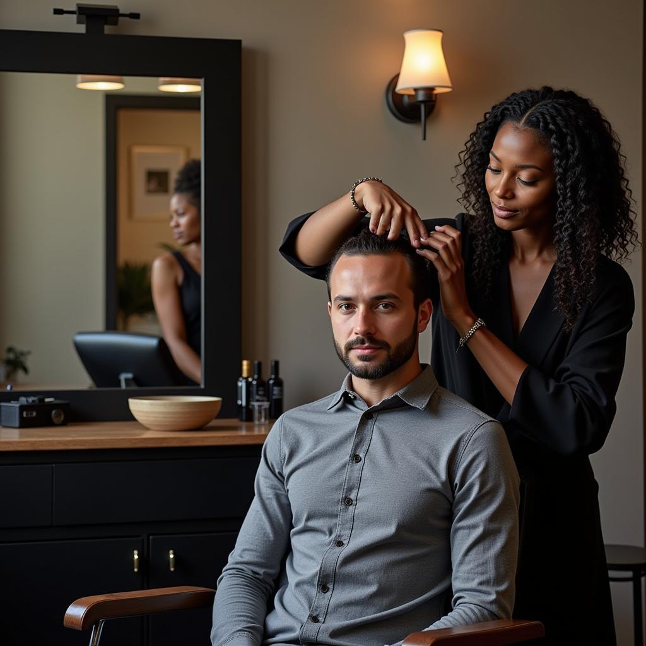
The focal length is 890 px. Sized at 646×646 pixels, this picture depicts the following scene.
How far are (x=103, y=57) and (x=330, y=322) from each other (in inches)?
45.5

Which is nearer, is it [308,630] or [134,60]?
[308,630]

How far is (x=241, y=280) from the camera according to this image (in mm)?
2973

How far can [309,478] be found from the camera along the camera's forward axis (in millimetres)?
1734

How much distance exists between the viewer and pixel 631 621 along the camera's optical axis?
10.8 feet

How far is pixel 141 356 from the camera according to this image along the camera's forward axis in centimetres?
295

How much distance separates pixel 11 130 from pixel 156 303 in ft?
2.39

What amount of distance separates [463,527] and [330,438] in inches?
12.3

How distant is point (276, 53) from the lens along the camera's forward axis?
9.90 feet

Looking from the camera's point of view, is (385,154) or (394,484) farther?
(385,154)

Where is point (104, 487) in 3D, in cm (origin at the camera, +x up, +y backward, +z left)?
(-46, -250, 62)

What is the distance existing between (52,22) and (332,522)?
6.60ft

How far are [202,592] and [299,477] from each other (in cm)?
29

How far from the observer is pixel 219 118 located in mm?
2945

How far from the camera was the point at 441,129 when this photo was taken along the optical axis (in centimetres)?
314

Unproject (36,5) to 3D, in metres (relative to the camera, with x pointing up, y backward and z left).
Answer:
(1.02, -2.87, 0.92)

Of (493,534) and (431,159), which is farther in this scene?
(431,159)

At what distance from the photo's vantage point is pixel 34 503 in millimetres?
2465

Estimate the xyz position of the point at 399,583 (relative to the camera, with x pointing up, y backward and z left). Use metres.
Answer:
(-0.48, -1.63, -0.14)

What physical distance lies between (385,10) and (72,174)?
3.96ft

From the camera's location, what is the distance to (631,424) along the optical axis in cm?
322
